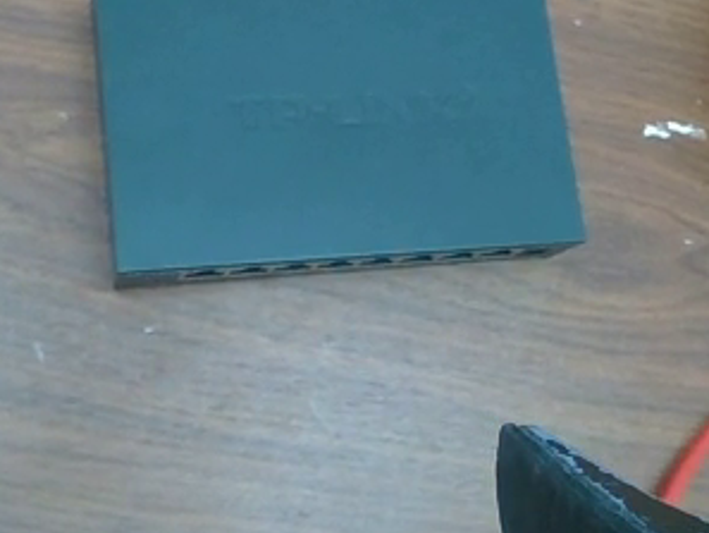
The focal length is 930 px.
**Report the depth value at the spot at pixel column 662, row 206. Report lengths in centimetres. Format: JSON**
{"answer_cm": 36.6}

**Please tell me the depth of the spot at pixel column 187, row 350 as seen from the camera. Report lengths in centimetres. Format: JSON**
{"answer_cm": 30.1}

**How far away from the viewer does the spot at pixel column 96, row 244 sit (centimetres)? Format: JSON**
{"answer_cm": 30.0}

